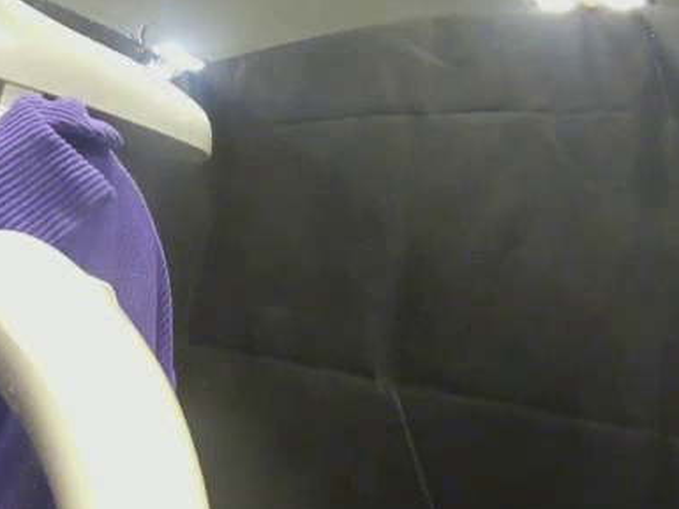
What's the extra depth of point column 332, row 210 beyond point column 477, row 340?
A. 25.0 inches
B. 13.5 inches
C. 7.2 inches
Answer:
C. 7.2 inches
point column 274, row 351 further from lens than point column 429, row 391
A. Yes
B. No
Answer:
A. Yes
When you look at this picture and think about how far things are from the camera, which would you say is nearer, point column 558, row 324 or point column 387, row 219?
A. point column 387, row 219
B. point column 558, row 324
Answer:
B. point column 558, row 324
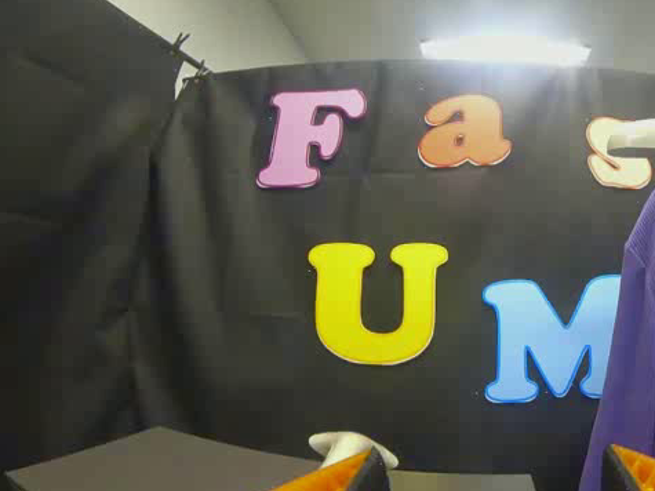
What's the extra depth of point column 614, row 51 beyond point column 561, row 133?
A. 44.5 inches
B. 22.7 inches
Answer:
A. 44.5 inches
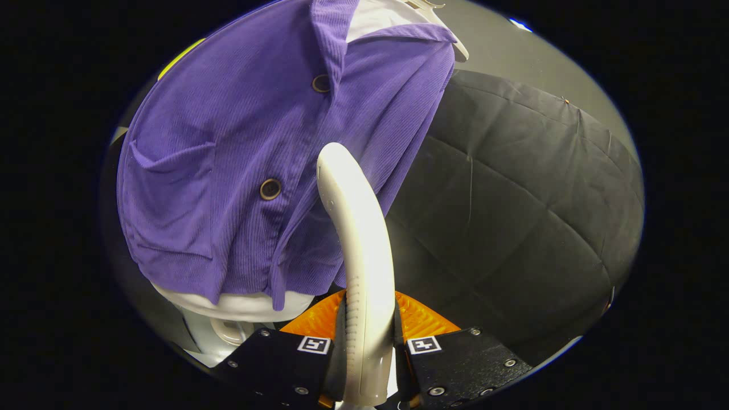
What's the extra depth of point column 457, row 174 beyond point column 361, row 332?
A. 9.5 inches
B. 19.2 inches
Answer:
B. 19.2 inches
